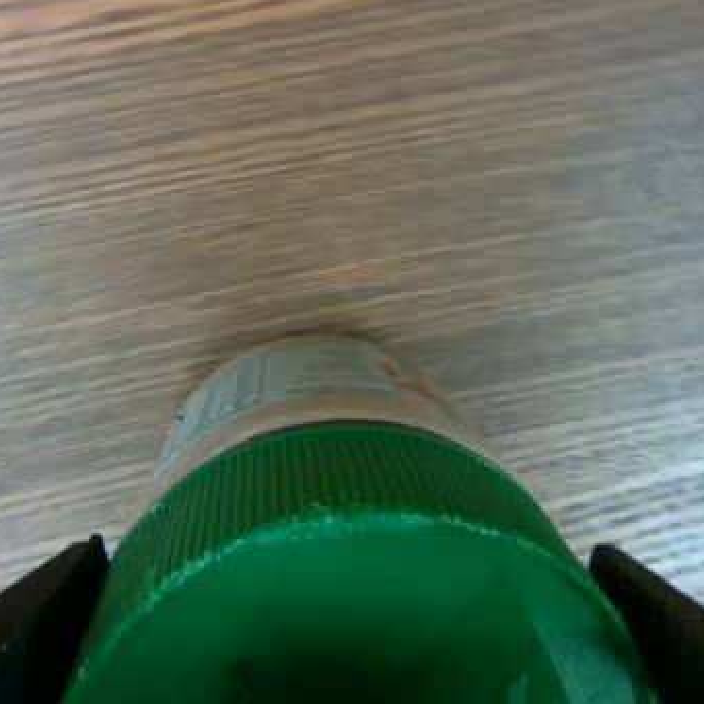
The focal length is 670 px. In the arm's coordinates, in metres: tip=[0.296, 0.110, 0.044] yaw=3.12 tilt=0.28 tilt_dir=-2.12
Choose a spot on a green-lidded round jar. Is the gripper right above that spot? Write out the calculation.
Green-lidded round jar: pixel (344, 569)
Spot straight below the gripper: (309, 441)
Error right in the picture ~ -0.003 m
Error up in the picture ~ 0.016 m, after correcting for the viewing angle (in raw pixels, the point is below the landing spot)
Picture right, in the arm's axes = (cos(yaw), sin(yaw)) = (cos(3.12), sin(3.12)) = (-1.000, 0.022)
Picture up, in the arm's axes = (-sin(yaw), cos(yaw)) = (-0.022, -1.000)
Move = error right * picture right + error up * picture up = -0.003 * (-1.000, 0.022) + 0.016 * (-0.022, -1.000) = (0.003, -0.016) m
Goal = tip + move = (0.296, 0.110) + (0.003, -0.016) = (0.299, 0.094) m
Length of the move = sqrt(0.003**2 + (-0.016)**2) = 0.016 m
Lined up (within 0.02 m)? 0.016 < 0.02, so yes
